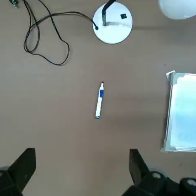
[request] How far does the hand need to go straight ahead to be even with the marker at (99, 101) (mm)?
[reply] 438 mm
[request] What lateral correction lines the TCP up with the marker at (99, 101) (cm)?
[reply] right 2.9 cm
